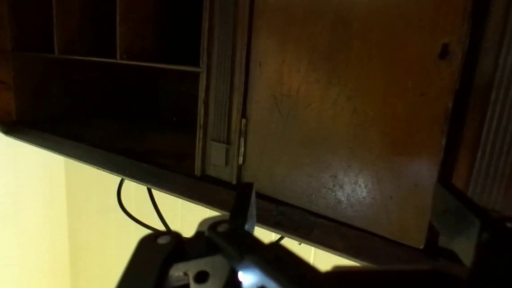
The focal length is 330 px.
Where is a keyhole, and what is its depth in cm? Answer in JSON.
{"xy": [444, 50], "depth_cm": 18.2}
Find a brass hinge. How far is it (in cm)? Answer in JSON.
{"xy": [241, 141], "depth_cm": 26.9}
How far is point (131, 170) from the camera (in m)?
0.333
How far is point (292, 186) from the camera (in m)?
0.250
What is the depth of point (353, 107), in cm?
21.5
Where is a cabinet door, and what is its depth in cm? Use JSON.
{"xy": [354, 99], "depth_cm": 21.4}
